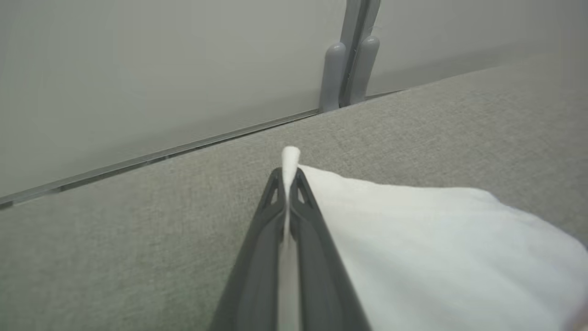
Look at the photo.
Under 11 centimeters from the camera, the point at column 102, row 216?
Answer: No.
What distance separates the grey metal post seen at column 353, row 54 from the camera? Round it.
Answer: 41 centimeters.
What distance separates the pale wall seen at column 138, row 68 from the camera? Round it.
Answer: 31 centimeters.
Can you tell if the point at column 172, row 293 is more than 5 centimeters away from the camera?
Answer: Yes.
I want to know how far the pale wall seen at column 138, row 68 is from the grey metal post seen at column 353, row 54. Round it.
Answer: 35 centimeters.
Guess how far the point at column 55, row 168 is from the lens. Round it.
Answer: 33 centimeters.
